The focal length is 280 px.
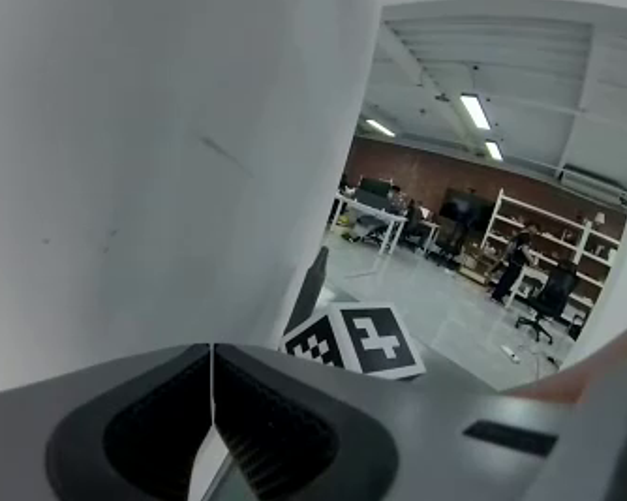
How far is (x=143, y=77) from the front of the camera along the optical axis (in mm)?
128

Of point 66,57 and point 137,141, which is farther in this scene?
point 137,141

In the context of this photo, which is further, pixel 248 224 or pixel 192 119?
pixel 248 224

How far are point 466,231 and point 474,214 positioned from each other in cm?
38.7

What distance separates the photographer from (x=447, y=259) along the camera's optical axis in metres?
6.726

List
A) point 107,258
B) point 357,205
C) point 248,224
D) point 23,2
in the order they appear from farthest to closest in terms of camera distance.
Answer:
point 357,205 > point 248,224 > point 107,258 > point 23,2

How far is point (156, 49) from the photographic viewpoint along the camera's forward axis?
0.126 m

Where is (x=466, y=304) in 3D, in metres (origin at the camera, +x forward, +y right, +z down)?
(4.377, 2.307, 0.829)

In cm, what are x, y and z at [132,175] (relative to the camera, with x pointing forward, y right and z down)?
(14.9, -11.2, -4.7)

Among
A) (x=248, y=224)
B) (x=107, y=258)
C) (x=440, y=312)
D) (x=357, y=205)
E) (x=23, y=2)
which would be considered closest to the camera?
(x=23, y=2)

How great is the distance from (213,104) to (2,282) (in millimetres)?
189

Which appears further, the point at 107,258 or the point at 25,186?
the point at 107,258

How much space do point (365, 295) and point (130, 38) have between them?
343.1 centimetres

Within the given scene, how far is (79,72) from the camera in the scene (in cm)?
9.8

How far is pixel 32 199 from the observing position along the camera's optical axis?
0.106 m

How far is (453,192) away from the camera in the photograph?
6322 millimetres

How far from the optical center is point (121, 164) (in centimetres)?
14.0

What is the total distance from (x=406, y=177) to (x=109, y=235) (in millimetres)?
7216

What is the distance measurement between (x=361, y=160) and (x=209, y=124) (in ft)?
24.484

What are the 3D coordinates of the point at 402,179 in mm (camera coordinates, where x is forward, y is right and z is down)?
(6812, 2143, -1612)

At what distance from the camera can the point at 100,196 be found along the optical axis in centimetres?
13.8

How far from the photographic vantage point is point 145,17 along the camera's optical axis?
11.2cm

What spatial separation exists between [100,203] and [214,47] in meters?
0.134
